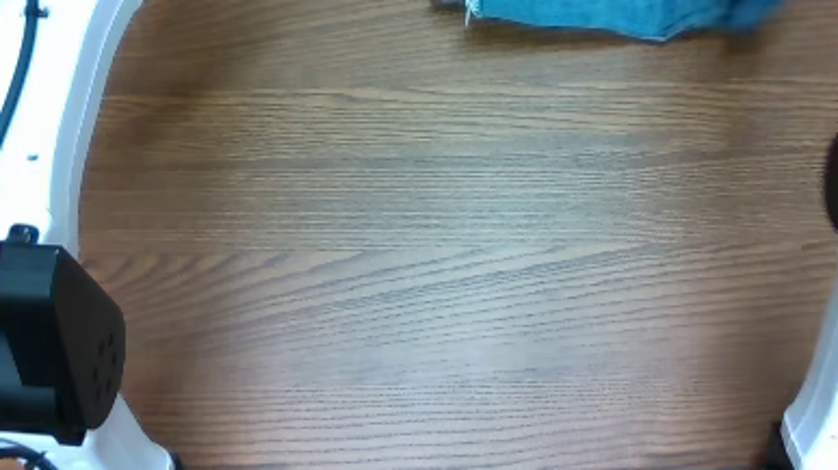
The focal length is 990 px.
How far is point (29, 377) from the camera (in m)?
0.451
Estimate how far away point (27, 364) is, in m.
0.446
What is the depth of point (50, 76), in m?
0.471
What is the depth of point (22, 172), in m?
0.447
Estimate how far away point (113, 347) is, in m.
0.501
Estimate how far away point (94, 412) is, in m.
0.479
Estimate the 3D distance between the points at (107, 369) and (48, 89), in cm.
14.3
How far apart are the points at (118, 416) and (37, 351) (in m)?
0.167
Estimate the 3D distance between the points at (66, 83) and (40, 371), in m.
0.134
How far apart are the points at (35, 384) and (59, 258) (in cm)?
7.2
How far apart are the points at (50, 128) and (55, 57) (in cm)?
3.8
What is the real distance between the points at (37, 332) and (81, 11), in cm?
15.7
